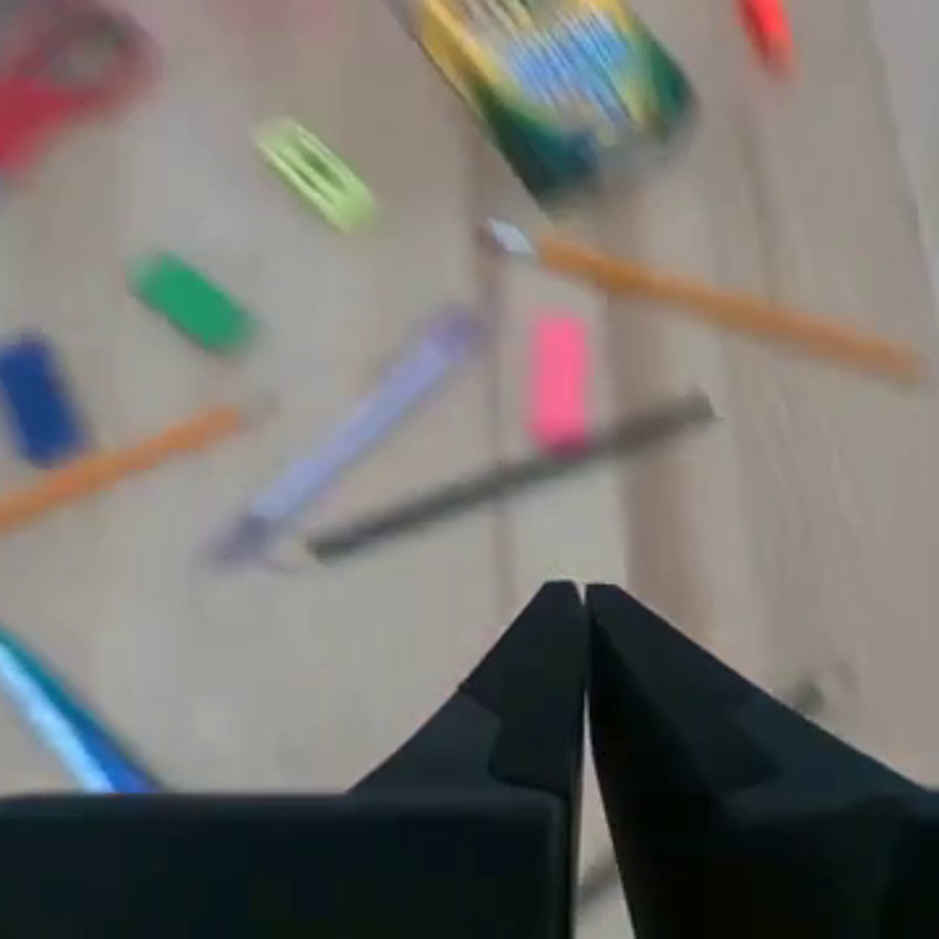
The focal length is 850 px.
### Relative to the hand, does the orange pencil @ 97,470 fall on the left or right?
Left.

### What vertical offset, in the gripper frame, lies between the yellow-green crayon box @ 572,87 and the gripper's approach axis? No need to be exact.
Up: 9 cm.

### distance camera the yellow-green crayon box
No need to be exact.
33 cm.

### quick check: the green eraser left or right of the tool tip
Left.

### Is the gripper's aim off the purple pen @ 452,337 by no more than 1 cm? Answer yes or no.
No.

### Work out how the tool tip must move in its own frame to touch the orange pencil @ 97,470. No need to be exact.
Left: 16 cm, down: 5 cm, forward: 19 cm.

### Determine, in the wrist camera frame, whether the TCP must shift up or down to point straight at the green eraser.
Up.

